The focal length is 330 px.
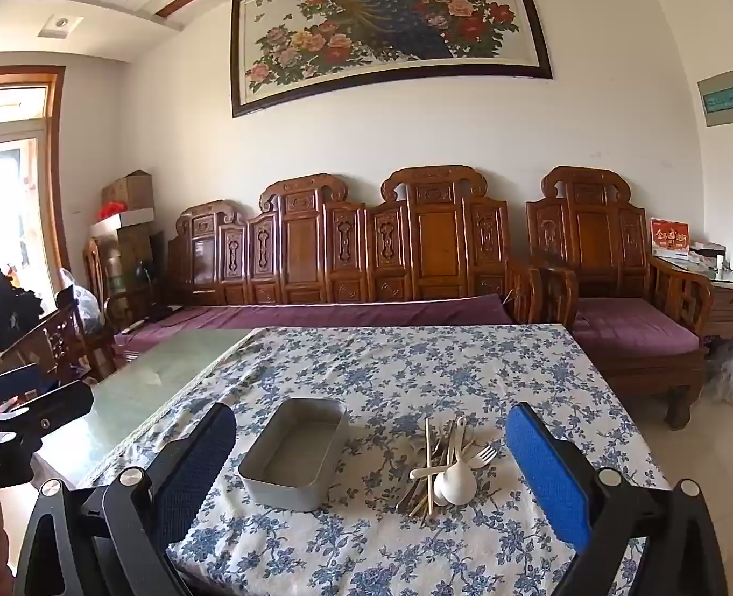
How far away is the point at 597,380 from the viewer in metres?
0.573

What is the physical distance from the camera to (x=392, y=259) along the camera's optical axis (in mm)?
1627

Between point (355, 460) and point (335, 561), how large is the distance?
188mm

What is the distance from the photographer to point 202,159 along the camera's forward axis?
1.845m

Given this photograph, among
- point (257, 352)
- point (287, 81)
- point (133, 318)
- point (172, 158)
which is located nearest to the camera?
point (257, 352)

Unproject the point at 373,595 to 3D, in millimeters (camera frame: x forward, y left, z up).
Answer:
(251, -6, -320)

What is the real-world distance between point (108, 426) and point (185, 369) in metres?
0.308

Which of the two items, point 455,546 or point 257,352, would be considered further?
point 257,352

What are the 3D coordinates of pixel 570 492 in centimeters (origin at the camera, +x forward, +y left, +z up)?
(6.3, -5.3, -5.0)

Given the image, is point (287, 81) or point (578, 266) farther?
point (287, 81)

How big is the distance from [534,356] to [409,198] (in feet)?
3.568

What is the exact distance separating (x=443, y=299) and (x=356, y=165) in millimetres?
828

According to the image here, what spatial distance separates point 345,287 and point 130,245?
149.7 centimetres

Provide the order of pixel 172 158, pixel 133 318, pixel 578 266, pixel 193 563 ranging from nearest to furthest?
pixel 193 563 < pixel 578 266 < pixel 133 318 < pixel 172 158

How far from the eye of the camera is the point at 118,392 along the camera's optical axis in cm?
71.9

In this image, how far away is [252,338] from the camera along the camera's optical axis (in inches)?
39.86

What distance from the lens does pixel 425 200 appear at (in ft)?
5.136

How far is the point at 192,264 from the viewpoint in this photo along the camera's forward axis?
1.968 meters

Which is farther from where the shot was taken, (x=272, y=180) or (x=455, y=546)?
(x=272, y=180)

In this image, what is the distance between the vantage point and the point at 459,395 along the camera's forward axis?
0.616 m

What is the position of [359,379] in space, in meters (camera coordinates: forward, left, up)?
(0.723, 0.015, -0.182)

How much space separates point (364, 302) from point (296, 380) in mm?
949

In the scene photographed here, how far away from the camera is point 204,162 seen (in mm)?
1849
